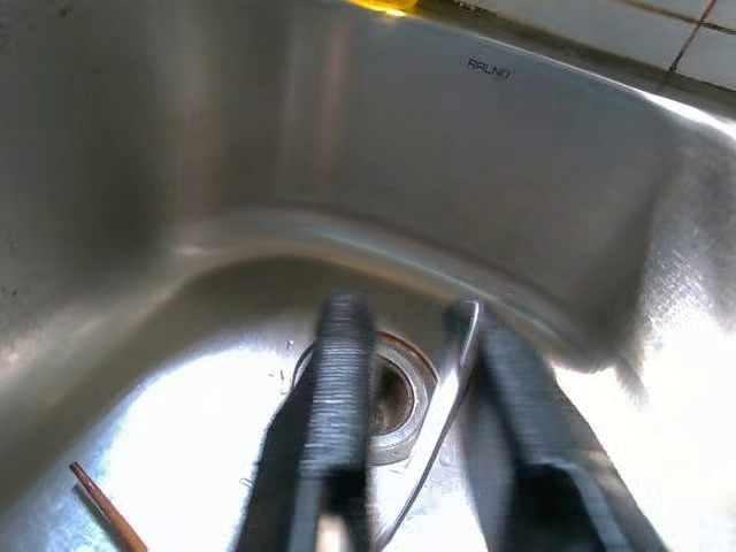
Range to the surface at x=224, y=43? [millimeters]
293mm or so.
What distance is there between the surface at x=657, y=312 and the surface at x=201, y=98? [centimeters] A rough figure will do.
Best guess: 33cm.
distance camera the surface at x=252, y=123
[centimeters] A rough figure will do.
Its depth is about 33cm.
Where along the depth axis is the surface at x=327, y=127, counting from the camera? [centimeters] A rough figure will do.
I'd say 35cm.
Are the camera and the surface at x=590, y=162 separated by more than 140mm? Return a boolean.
true
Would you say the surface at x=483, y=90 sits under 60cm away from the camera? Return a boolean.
true
